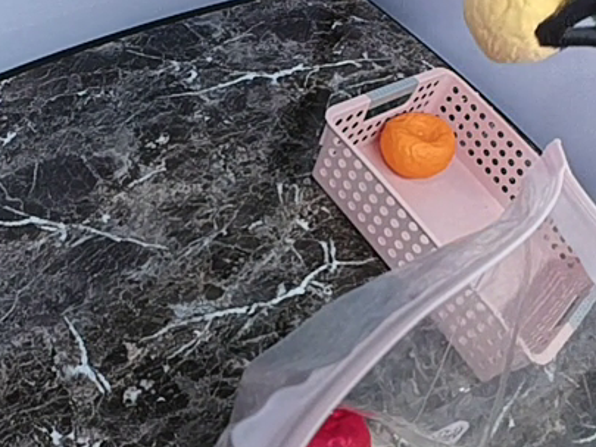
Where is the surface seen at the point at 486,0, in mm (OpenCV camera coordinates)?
(113, -129, 264)

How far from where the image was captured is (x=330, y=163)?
0.479 metres

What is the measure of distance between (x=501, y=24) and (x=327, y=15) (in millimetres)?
483

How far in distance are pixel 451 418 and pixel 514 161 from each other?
29.3 cm

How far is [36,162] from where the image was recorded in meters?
0.434

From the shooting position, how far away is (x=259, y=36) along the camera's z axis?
2.062ft

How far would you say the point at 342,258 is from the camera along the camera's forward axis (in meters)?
0.472

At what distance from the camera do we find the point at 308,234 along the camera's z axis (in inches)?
18.74

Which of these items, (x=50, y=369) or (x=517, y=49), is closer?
(x=517, y=49)

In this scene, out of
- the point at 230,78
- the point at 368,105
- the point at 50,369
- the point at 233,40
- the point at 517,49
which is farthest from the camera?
the point at 233,40

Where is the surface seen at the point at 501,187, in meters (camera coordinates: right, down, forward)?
(0.240, -0.041, 0.564)

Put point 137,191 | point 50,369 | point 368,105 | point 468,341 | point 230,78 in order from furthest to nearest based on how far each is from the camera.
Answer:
1. point 230,78
2. point 368,105
3. point 137,191
4. point 468,341
5. point 50,369

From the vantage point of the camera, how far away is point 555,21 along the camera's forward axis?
24.9 cm

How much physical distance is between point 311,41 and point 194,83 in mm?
190

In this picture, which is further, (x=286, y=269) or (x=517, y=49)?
(x=286, y=269)

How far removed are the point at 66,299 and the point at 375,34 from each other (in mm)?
565

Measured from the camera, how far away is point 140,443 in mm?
334

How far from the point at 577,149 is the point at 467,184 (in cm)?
26.8

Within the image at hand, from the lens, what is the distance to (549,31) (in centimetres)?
25.5

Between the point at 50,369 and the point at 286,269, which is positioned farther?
the point at 286,269

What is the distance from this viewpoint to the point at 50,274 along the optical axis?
0.382 metres

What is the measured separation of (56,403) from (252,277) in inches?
7.68

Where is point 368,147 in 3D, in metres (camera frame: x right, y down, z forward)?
(0.078, -0.083, 0.548)
